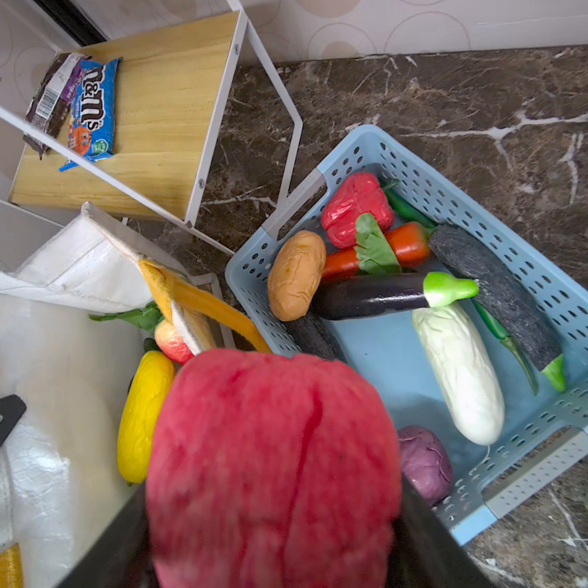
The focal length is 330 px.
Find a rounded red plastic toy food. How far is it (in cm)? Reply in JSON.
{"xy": [275, 468], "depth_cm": 6.4}
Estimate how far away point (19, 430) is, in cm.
26.9
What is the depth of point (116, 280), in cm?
31.6
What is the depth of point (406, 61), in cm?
41.3
